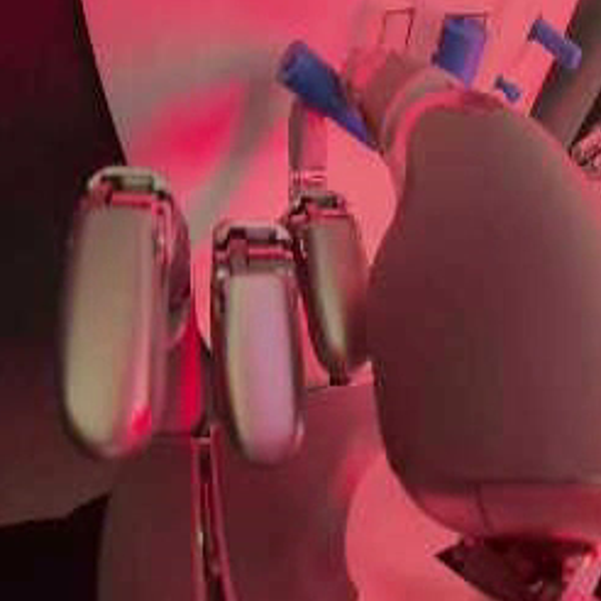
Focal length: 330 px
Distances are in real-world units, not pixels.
How much is the distance from pixel <228, 54> to pixel <284, 155>? A rough figure will do. Answer: 0.06 m
Depth reading at pixel <228, 54>? A rough figure will do. Answer: 0.11 m
What's the distance to pixel <199, 138> from the camera position? A rough figure will do. Answer: 0.13 m
Not the pixel distance, the real one: how far is pixel <555, 13> from pixel <497, 45>? A rough figure will do. Answer: 0.10 m
Estimate depth: pixel <555, 13>. A rough figure will do. Answer: 0.18 m
How far are pixel <199, 138> and pixel <272, 191> from each other? A rough figure will do. Answer: 0.05 m
How far is pixel <350, 28> from me, looking through this camera? A rough figure will do. Answer: 0.12 m
distance camera pixel <272, 191>
A rough figure will do. Answer: 0.17 m
